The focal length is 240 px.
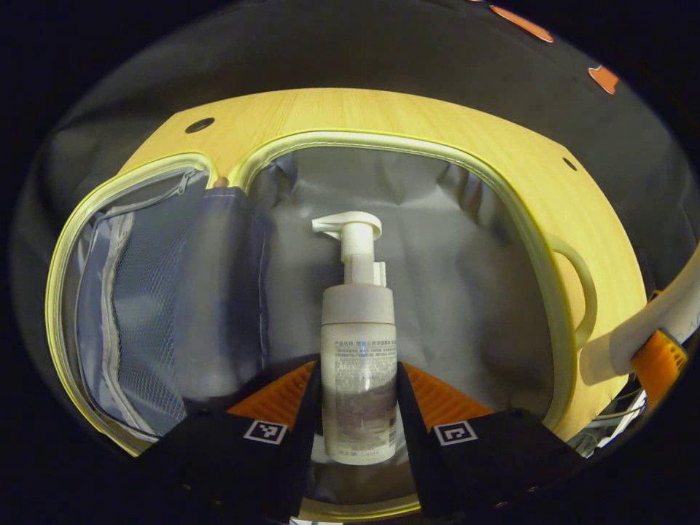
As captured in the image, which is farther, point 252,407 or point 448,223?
point 448,223

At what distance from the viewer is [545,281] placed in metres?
0.113

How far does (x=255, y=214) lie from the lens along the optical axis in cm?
15.2

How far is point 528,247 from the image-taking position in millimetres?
131

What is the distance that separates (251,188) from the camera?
150 millimetres

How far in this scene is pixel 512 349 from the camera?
133mm

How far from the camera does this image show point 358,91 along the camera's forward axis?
1.208 ft

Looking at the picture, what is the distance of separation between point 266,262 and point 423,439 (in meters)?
0.161

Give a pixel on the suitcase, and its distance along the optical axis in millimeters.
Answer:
(554, 306), 103 millimeters

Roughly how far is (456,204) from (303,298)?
171mm

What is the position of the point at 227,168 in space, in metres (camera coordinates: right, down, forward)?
(-0.153, -0.133, 0.239)

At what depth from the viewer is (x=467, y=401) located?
0.268ft

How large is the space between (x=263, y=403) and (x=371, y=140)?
0.691 feet

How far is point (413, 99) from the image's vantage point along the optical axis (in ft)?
1.230

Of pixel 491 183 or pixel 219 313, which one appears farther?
pixel 491 183

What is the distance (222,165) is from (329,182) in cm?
16.2

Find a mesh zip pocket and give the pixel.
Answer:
(127, 306)

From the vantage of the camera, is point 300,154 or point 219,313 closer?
point 219,313

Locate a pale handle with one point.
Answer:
[588, 292]

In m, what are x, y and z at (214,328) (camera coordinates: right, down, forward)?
(-0.066, 0.035, 0.094)
